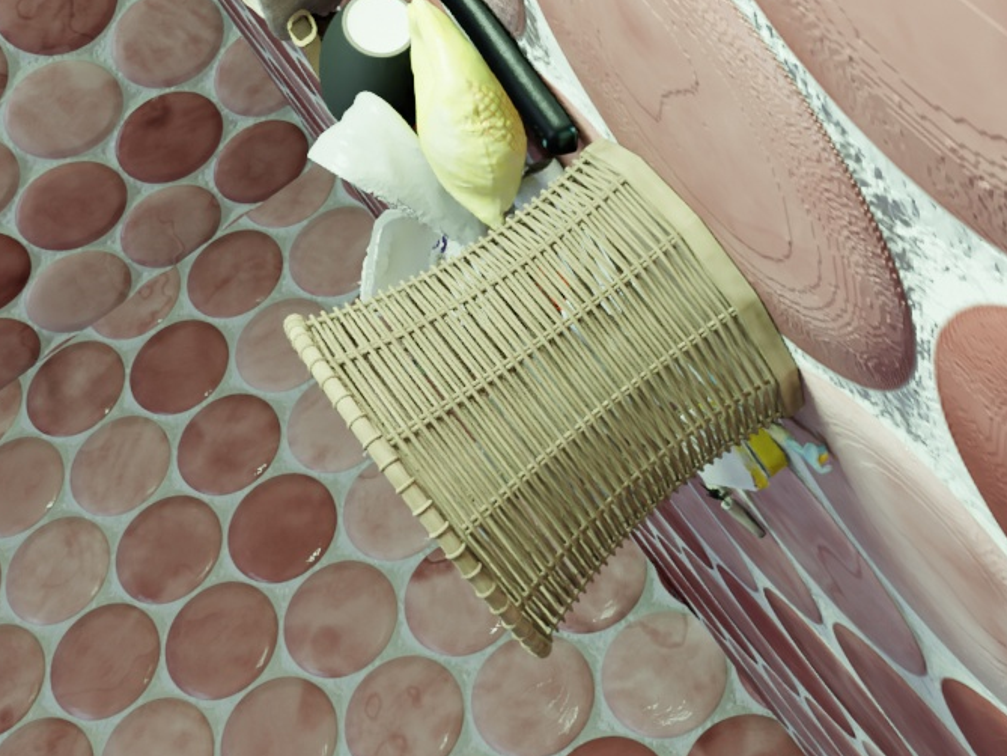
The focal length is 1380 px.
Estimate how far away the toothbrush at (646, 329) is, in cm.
96.9
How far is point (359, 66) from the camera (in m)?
1.077
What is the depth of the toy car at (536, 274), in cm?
102.8
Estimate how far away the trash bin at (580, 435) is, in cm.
123.0
